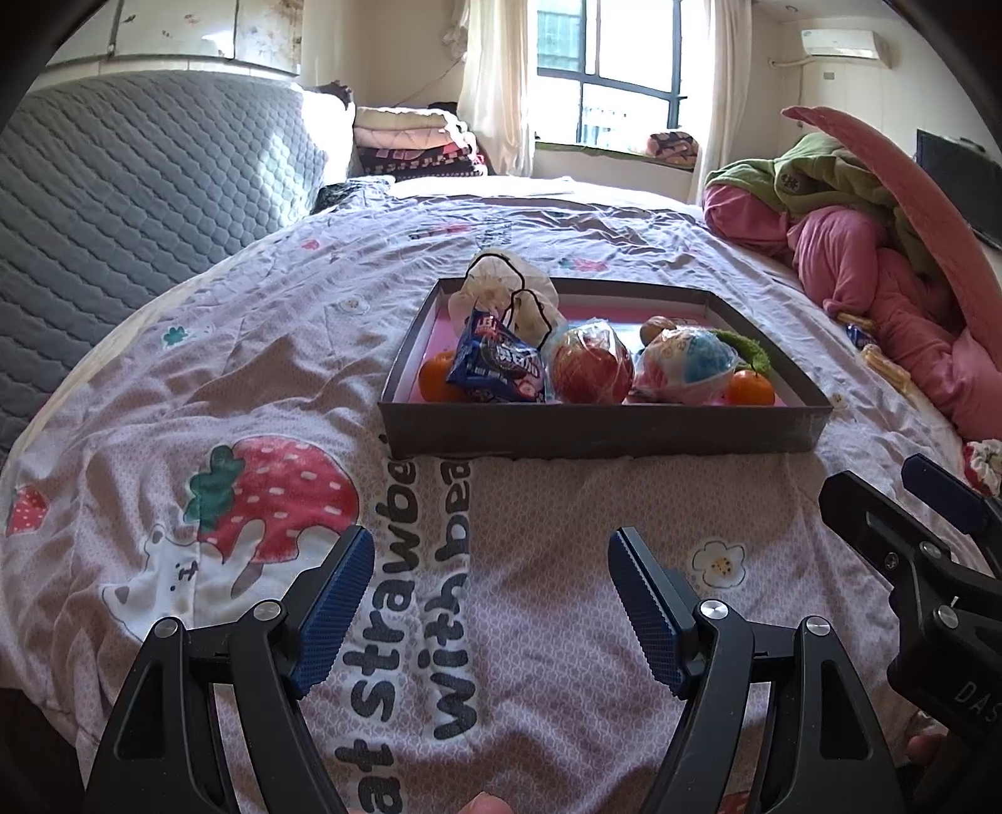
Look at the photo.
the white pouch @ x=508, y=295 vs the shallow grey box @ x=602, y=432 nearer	shallow grey box
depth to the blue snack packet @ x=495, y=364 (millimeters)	202
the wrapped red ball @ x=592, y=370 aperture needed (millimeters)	46
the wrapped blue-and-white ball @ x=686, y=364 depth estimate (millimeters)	207
